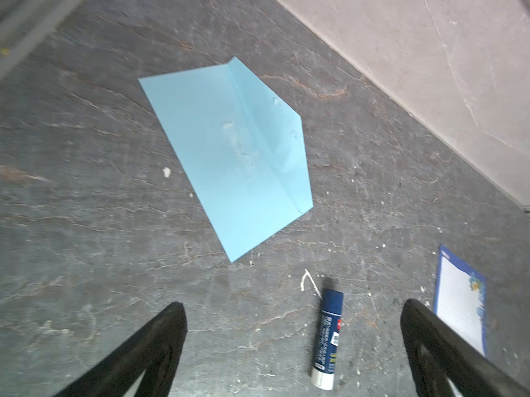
physical length of the envelope: 22.0 cm
measured distance the envelope at pixel x=232, y=127 to the glue stick at pixel x=322, y=374: 29.7 cm
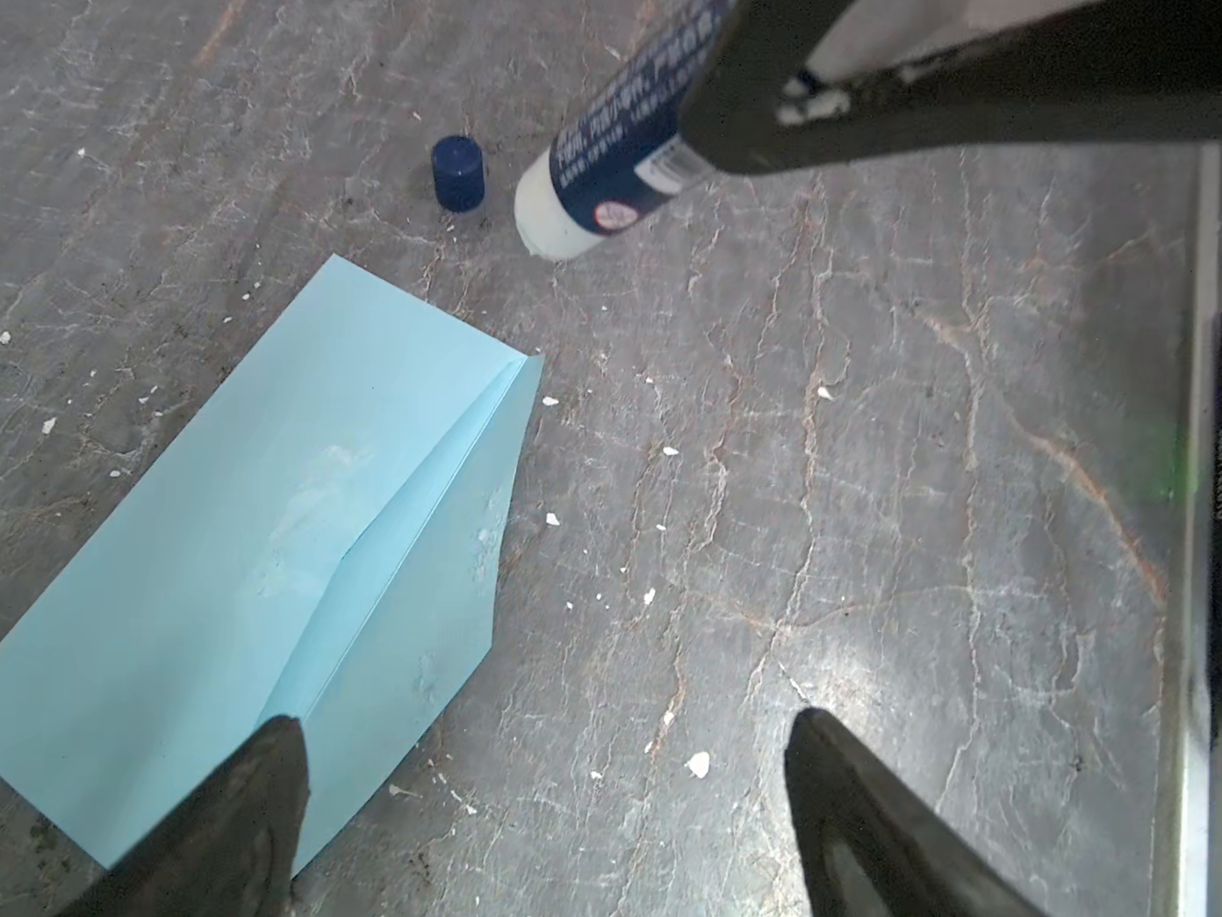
measured distance the small blue cap at pixel x=457, y=159 to the light blue envelope at pixel x=282, y=580: 19.5 cm
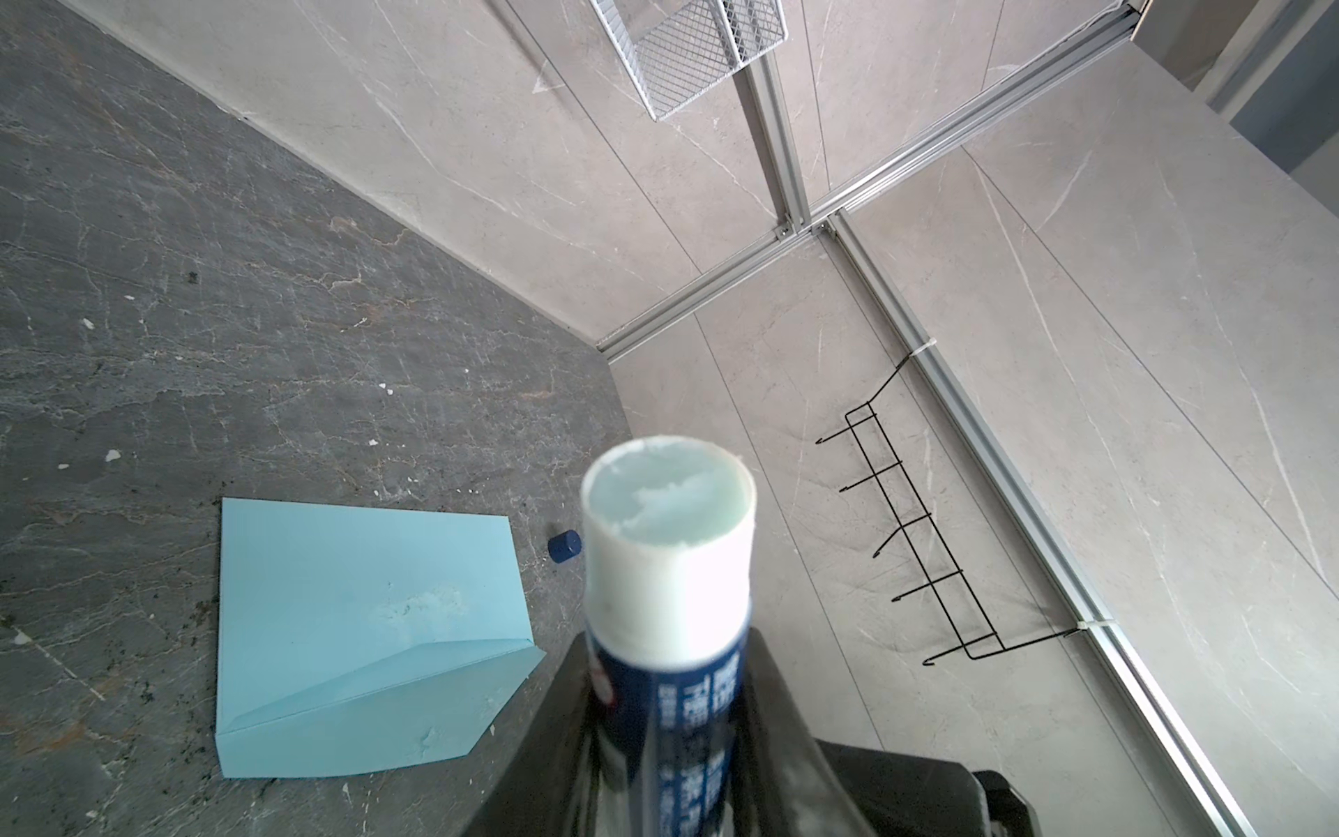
measured distance the small dark blue cap at pixel x=565, y=545 to the glue stick at pixel x=648, y=612: 44.8 cm
